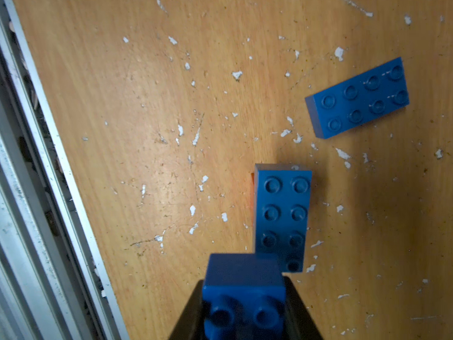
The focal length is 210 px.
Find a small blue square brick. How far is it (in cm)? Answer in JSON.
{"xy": [243, 288], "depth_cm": 7.3}
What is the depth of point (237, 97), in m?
0.162
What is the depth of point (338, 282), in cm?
19.9
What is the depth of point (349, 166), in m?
0.174
